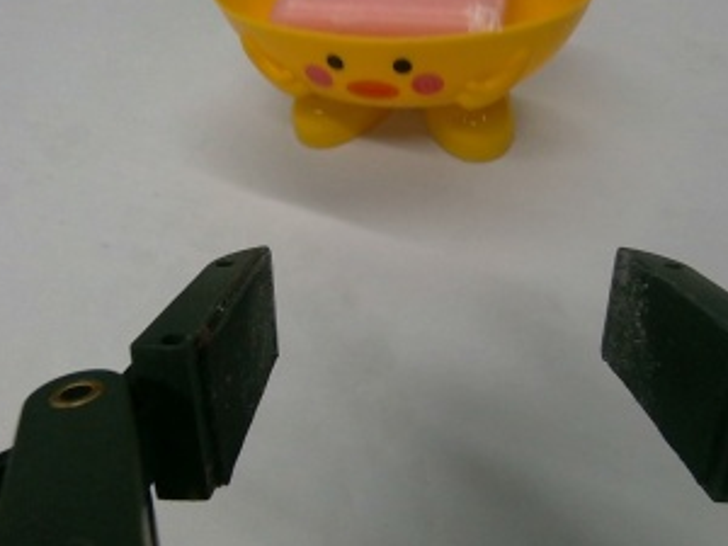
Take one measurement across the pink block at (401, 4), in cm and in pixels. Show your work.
Real size: about 7.2 cm
Edges: (277, 4), (503, 4)
Size in the image = 503 - 277 = 226 px
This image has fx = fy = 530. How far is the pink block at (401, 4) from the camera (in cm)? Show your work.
Depth = focal length * real size / size in the image = 530 * 7.2 / 226 = 16.9 cm
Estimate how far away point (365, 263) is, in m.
0.18
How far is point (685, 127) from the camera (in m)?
0.20
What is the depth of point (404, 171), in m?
0.20
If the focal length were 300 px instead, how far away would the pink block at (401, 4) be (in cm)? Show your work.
Depth = focal length * real size / size in the image = 300 * 7.2 / 226 = 9.6 cm
